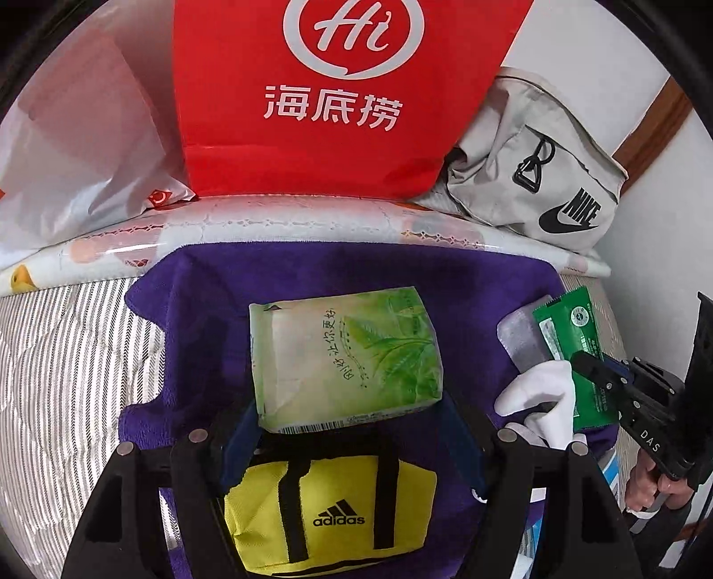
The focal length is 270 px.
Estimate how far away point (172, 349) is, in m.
0.11
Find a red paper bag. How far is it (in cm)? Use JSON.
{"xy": [312, 112], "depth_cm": 15.2}
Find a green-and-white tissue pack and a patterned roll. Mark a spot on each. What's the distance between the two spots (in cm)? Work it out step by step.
Green-and-white tissue pack: at (348, 356), depth ≈ 10.2 cm
Patterned roll: at (290, 218), depth ≈ 16.6 cm
Offset in the image plane ≈ 8.5 cm
Depth offset = 16.6 - 10.2 = 6.4 cm
Distance = √(offset in the image plane² + depth offset²) = √(8.5² + 6.4²) = 10.6 cm
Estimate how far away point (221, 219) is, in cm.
15.2
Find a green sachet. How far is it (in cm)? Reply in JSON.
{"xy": [575, 330], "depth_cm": 16.0}
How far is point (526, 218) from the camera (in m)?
0.24
